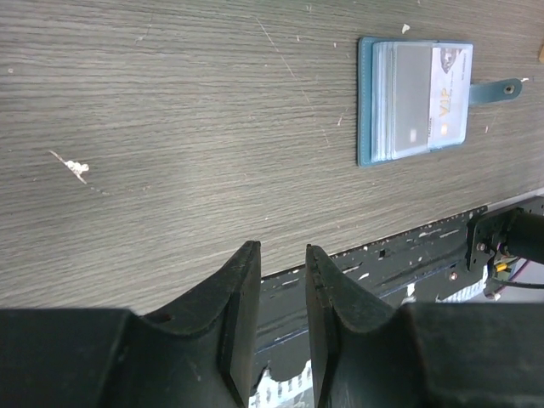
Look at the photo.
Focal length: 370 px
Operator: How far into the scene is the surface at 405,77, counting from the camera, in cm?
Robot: Its depth is about 30.2 centimeters.
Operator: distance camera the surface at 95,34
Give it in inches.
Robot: I'd say 7.6 inches.
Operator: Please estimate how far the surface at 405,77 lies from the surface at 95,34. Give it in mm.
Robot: Just about 231 millimeters.
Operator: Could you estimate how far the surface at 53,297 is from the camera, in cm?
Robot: Roughly 20.9 centimeters.
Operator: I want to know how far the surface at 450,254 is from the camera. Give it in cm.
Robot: Roughly 43.3 centimeters.
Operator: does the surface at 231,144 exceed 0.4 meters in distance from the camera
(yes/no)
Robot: No.
